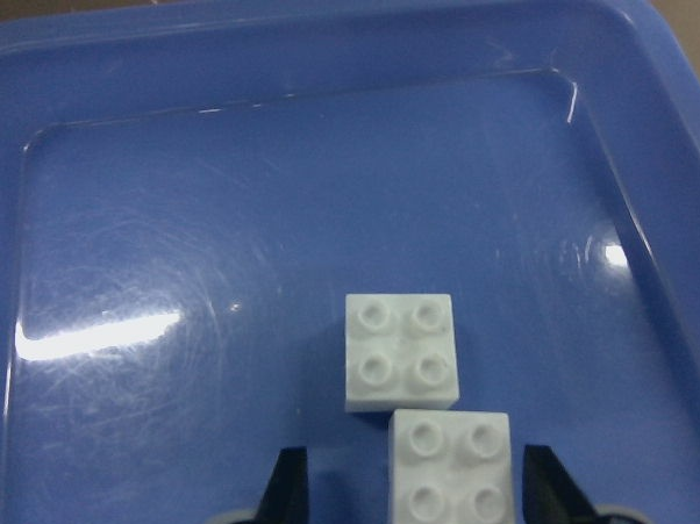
the blue tray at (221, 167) sideways correction - Left by 6.9 centimeters
up-down alignment to the block at (401, 363), tool frame - Up by 3.3 centimeters
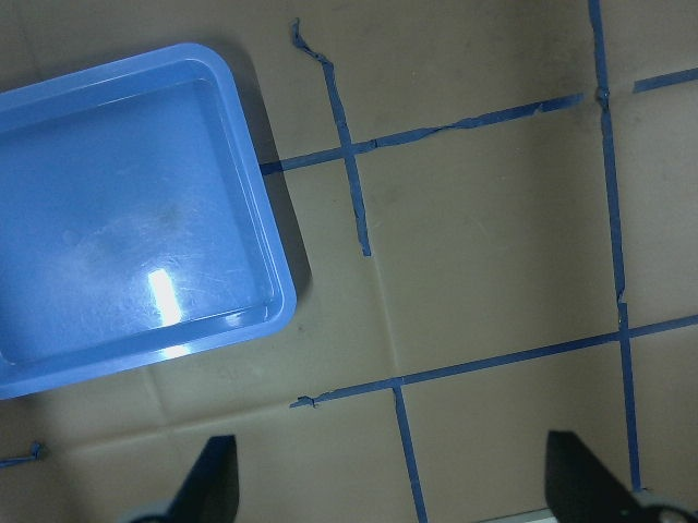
the blue tray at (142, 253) sideways correction - Left by 21.3 centimeters
up-down alignment to the blue tray, tool frame - Up by 2.9 centimeters
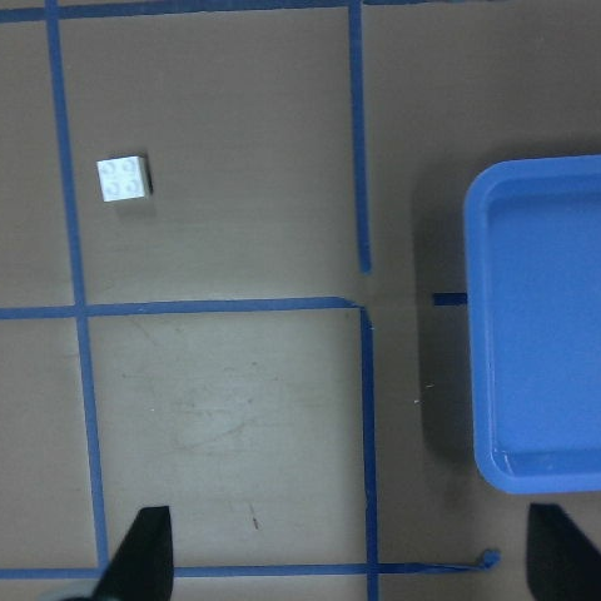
the blue tray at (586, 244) sideways correction - Right by 21.3 centimeters
up-down alignment to the block, tool frame - Up by 12.4 centimeters
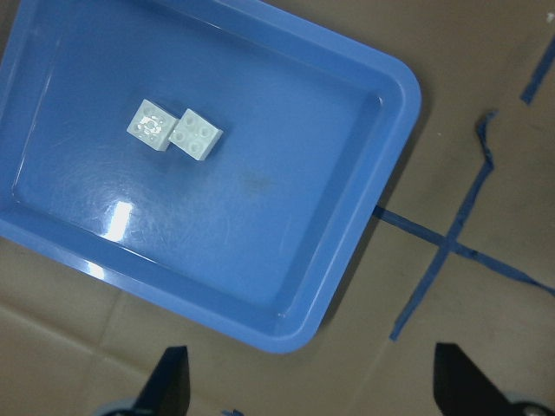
the blue tray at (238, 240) sideways correction - Left by 5.0 centimeters
up-down alignment to the block at (153, 125), tool frame - Up by 10.7 centimeters
